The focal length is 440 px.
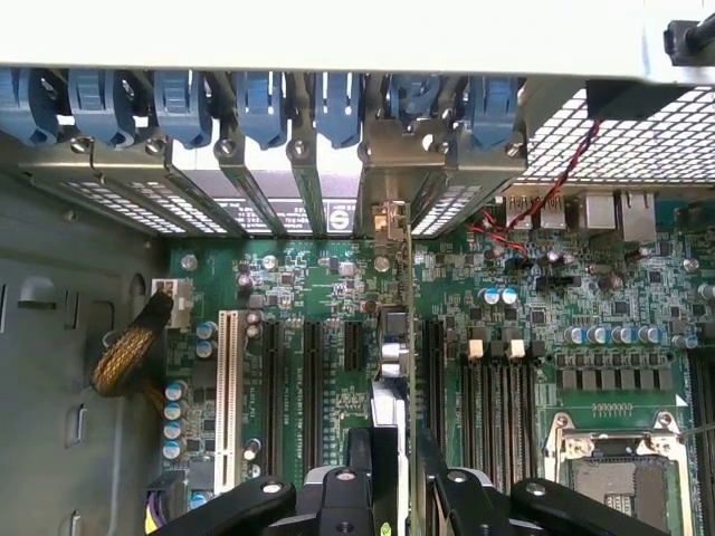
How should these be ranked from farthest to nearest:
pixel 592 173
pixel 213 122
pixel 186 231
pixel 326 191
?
pixel 186 231
pixel 592 173
pixel 326 191
pixel 213 122

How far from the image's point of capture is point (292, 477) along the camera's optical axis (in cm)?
21.9

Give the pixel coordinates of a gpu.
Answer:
(392, 369)

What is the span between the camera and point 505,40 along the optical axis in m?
0.085

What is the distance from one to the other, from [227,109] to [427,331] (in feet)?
0.477

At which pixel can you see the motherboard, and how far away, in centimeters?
(626, 292), 23.6 centimeters

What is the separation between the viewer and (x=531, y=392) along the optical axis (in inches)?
8.85

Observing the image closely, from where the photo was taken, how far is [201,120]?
11.3 centimetres

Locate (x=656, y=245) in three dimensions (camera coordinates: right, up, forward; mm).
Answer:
(165, 15, 239)

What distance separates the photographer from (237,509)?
8.2 cm

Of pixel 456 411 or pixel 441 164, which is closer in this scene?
pixel 441 164

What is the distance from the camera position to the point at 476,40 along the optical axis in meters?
0.084

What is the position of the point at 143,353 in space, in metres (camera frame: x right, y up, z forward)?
(-0.078, -0.030, 0.161)

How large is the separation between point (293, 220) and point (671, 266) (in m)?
0.207

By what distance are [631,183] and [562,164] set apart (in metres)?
0.052

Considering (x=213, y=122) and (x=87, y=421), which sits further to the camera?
(x=87, y=421)

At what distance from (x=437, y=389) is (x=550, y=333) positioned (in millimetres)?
69

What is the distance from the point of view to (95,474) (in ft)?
0.566

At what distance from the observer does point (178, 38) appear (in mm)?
82
